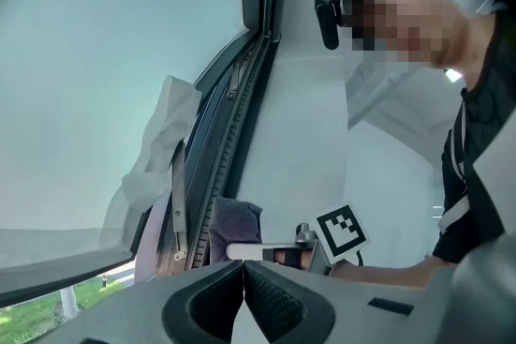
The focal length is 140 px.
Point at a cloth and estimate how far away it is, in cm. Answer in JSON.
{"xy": [234, 220], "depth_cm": 20.3}
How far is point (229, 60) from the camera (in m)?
0.306
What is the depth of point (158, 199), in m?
0.226
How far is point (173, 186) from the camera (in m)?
0.293
